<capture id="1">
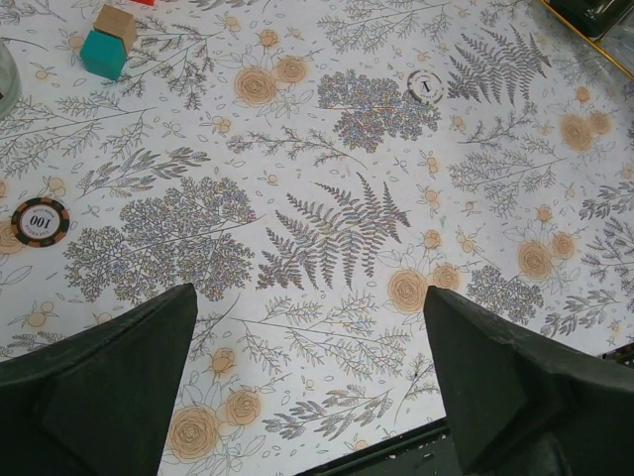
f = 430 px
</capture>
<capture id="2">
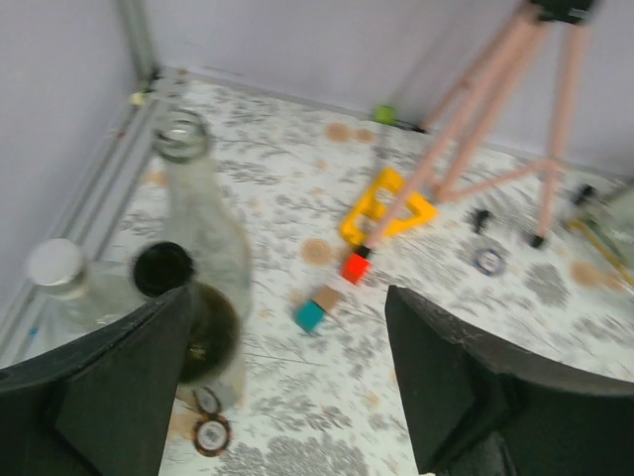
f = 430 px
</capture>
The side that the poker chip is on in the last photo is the left.
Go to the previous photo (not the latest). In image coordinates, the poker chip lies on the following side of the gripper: left.
